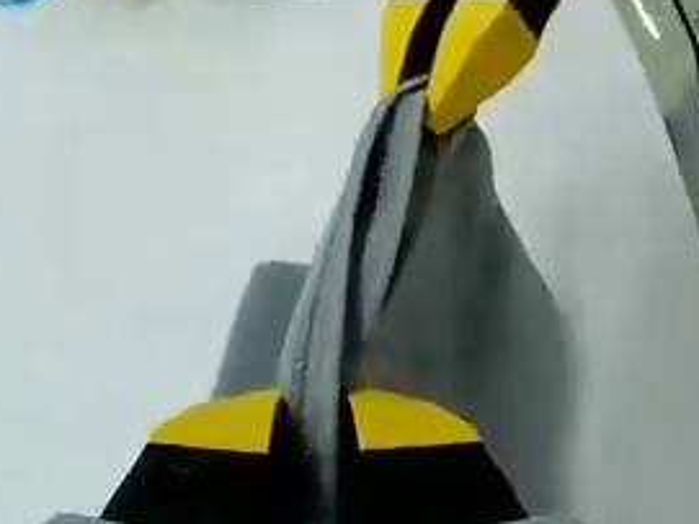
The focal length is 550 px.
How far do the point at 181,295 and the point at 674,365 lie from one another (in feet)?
1.00

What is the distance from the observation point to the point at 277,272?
0.32m

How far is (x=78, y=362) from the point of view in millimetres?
310

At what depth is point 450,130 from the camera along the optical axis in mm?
178

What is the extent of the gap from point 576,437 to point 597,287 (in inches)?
4.00

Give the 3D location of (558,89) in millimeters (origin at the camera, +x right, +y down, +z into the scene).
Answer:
(190, -149, 449)

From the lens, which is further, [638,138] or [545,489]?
[638,138]

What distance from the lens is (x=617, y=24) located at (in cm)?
51.6

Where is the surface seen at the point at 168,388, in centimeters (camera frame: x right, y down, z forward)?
(-10.2, 7.6, 29.9)

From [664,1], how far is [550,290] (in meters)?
2.52

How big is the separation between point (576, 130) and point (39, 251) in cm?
43.6

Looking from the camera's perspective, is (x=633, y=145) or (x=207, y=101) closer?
(x=633, y=145)

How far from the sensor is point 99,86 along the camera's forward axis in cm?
51.1

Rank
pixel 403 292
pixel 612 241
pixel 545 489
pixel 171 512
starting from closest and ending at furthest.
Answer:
pixel 171 512 → pixel 403 292 → pixel 545 489 → pixel 612 241

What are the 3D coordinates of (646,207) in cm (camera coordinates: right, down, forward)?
(21.4, -3.0, 35.3)

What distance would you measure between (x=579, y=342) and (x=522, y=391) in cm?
4.7

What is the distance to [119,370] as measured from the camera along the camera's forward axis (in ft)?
1.01

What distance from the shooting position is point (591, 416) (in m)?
0.27

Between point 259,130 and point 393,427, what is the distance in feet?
1.25

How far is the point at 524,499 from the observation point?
24.5 cm

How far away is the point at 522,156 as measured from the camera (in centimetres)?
39.8

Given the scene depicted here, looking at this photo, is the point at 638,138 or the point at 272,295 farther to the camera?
the point at 638,138

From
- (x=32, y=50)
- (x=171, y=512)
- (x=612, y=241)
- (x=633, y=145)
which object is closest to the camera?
(x=171, y=512)
